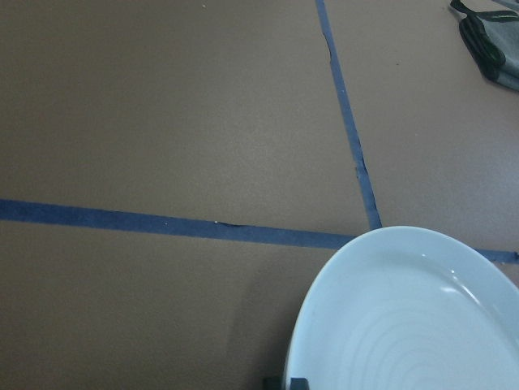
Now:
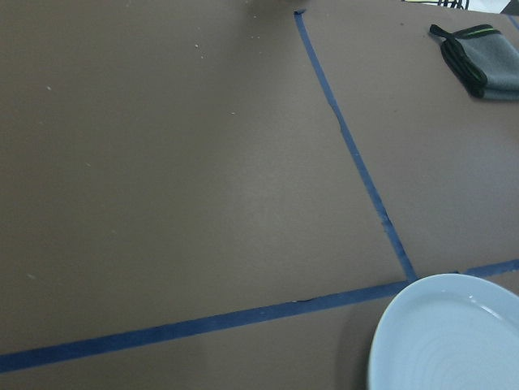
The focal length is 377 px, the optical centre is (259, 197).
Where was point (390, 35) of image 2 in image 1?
out of view
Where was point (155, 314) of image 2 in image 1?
out of view
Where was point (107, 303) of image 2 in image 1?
out of view
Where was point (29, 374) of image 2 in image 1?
out of view
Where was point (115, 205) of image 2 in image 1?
out of view
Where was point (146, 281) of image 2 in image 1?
out of view
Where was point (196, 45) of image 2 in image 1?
out of view
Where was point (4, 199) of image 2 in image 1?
out of view
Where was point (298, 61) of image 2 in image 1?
out of view
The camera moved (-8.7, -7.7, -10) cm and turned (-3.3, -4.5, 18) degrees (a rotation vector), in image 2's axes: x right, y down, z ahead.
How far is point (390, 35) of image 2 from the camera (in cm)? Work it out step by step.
Same point in image 1: out of view, so can't triangulate
Depth by eye ≈ 49.5 cm
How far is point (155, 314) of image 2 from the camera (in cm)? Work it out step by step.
Same point in image 1: out of view, so can't triangulate
Depth by eye ≈ 27.5 cm
